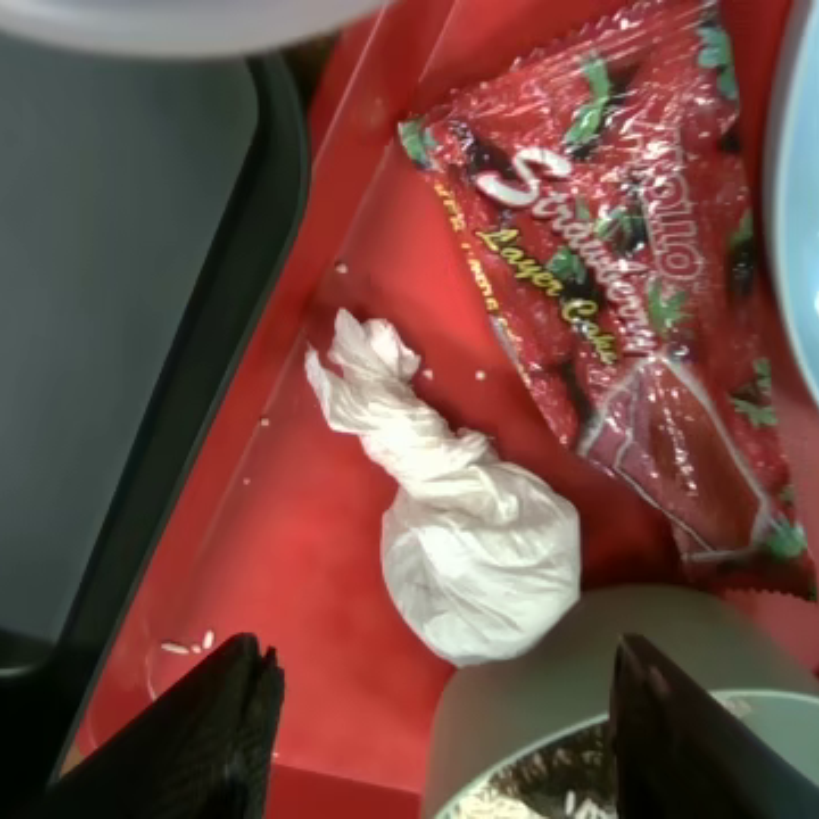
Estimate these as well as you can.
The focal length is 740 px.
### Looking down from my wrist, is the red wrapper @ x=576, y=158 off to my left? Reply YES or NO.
NO

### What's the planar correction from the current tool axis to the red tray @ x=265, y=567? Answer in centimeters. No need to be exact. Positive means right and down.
(-4, 4)

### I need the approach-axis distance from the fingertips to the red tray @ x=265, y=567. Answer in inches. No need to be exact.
3

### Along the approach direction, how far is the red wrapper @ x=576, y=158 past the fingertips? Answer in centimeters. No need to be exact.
7

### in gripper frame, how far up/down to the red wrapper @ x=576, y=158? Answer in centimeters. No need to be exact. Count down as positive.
-5

